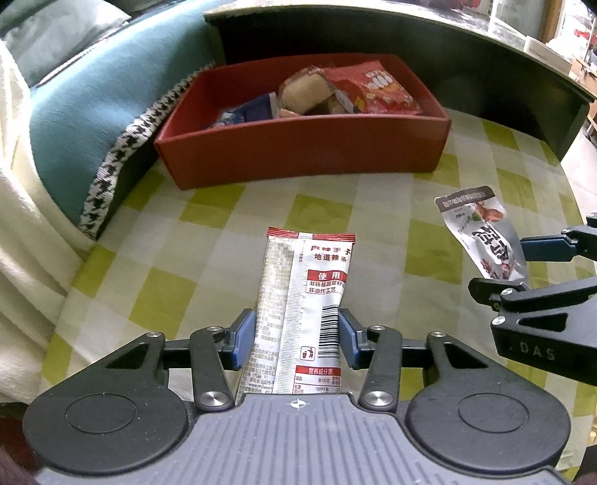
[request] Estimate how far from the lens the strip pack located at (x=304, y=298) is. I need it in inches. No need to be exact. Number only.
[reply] 6
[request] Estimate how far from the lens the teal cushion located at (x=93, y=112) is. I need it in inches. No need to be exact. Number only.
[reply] 8
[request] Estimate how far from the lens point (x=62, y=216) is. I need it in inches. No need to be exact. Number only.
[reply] 9
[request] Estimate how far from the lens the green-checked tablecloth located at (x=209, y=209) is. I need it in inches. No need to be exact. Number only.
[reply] 12
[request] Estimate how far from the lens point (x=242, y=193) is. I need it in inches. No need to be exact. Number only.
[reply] 12
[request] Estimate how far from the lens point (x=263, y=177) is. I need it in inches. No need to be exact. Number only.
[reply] 12
